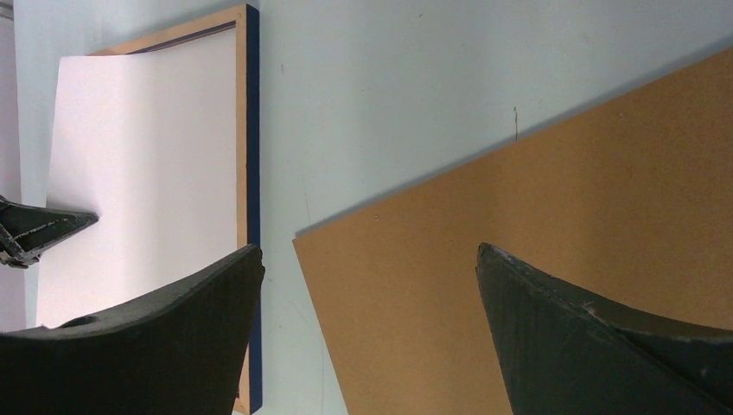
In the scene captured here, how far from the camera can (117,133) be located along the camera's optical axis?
1.646 feet

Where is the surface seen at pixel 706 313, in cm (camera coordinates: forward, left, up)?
(22.8, -20.9, -6.5)

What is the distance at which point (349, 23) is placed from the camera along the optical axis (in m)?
0.344

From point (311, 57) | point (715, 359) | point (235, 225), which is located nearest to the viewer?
point (715, 359)

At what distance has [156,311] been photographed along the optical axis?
3.19 inches

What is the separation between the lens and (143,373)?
71 millimetres

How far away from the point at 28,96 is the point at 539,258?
86.1 centimetres

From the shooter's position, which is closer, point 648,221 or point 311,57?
point 648,221

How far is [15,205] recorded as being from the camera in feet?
1.436

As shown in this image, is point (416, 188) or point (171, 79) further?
point (171, 79)

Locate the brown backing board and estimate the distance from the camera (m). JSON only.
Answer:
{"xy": [563, 216], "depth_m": 0.264}

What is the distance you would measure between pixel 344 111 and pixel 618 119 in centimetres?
21.9

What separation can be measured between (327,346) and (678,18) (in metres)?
0.373

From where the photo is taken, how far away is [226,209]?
0.425 meters

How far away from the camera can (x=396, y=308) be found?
0.328 m

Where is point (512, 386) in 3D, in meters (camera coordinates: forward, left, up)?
(0.113, -0.044, -0.054)

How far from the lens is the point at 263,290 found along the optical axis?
0.407m

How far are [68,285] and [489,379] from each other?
0.527m
